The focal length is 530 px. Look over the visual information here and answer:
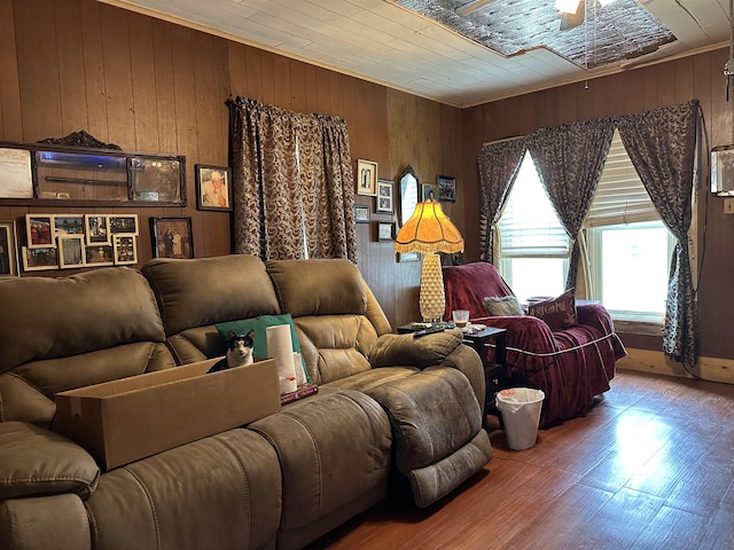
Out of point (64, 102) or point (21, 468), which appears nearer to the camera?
point (21, 468)

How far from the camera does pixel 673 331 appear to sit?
4137 mm

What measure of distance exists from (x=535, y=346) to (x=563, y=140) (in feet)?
7.57

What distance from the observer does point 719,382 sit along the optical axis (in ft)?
13.2

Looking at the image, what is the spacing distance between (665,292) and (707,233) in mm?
559

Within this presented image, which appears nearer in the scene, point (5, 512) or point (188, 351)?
point (5, 512)

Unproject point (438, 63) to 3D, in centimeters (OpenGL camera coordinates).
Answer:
(56, 166, -418)

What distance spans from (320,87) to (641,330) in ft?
10.8

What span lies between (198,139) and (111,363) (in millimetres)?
1729

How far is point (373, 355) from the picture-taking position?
2.97m

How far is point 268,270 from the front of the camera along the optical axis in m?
2.92

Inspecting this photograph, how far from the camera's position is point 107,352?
6.97 ft

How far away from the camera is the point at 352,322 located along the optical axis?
307 cm

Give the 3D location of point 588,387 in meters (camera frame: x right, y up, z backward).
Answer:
(1.44, -0.73, -3.44)

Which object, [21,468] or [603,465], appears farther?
[603,465]

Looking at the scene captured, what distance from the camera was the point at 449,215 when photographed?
5.32 metres

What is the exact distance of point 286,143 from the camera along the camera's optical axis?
147 inches

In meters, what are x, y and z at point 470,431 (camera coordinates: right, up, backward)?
(0.50, -0.75, -2.54)

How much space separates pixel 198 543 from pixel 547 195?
165 inches

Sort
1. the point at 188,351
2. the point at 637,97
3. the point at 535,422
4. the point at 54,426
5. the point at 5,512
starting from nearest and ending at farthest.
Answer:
the point at 5,512
the point at 54,426
the point at 188,351
the point at 535,422
the point at 637,97

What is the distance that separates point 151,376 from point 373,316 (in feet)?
4.82

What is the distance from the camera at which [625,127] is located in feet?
14.2

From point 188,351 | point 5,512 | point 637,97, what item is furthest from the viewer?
point 637,97
